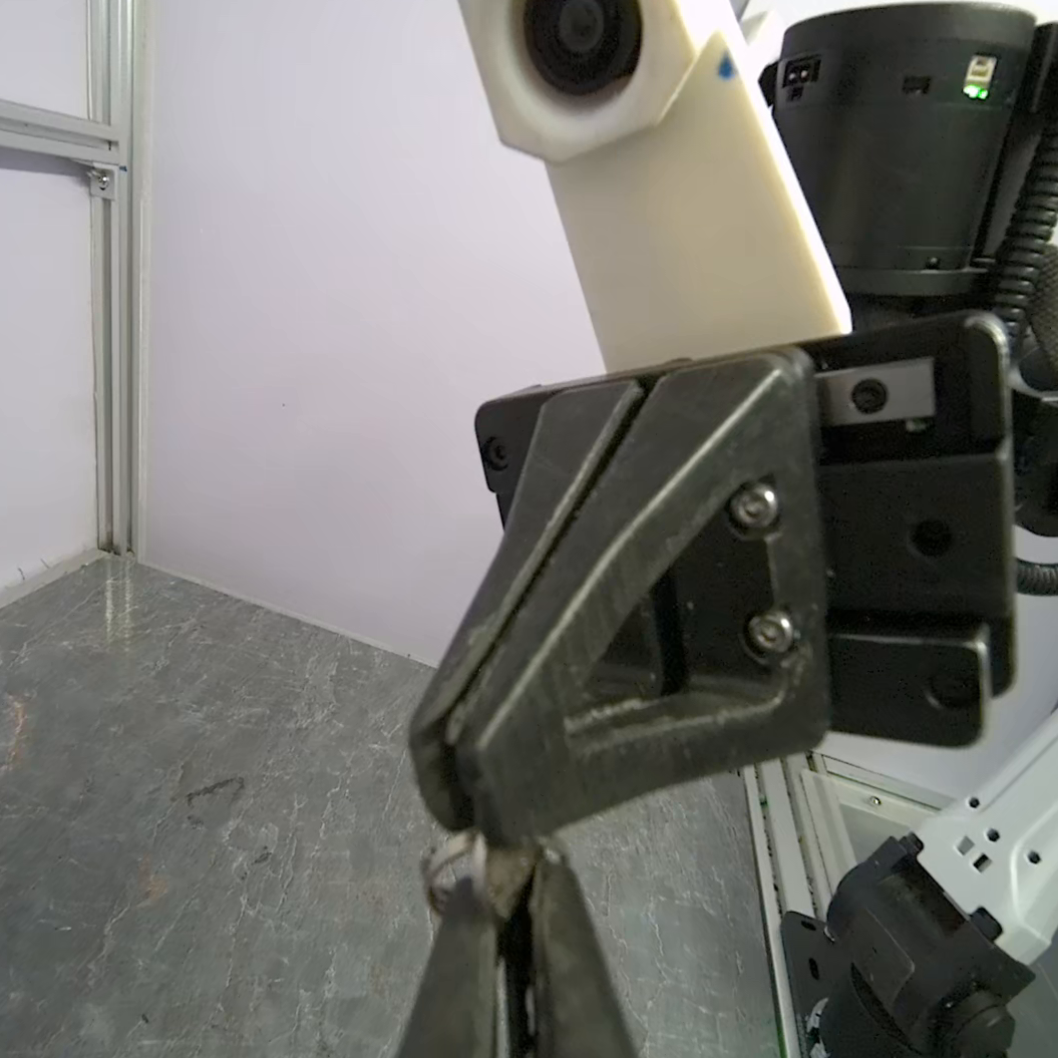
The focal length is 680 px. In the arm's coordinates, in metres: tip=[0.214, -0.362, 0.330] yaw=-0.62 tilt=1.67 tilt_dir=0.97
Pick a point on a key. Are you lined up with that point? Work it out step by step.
Key: pixel (479, 859)
Going straight down, the gripper lands at: (495, 920)
Gap right in the picture ≈ -0.005 m
Gap up in the picture ≈ -0.007 m (as if seen from straight overhead; perspective puts the point's pixel above the landing spot)
Picture right, in the arm's axes = (cos(yaw), sin(yaw)) = (cos(-0.62), sin(-0.62)) = (0.814, -0.581)
Picture up, in the arm's axes = (-sin(yaw), cos(yaw)) = (0.581, 0.814)
Move = gap right · picture right + gap up · picture up = -0.005 · (0.814, -0.581) + (-0.007) · (0.581, 0.814) = (-0.008, -0.003) m
New position = tip + move = (0.214, -0.362) + (-0.008, -0.003) = (0.206, -0.365) m
Distance to move = √((-0.008)² + (-0.003)²) = 0.009 m
Lined up (within 0.02 m)? 0.009 < 0.02, so yes
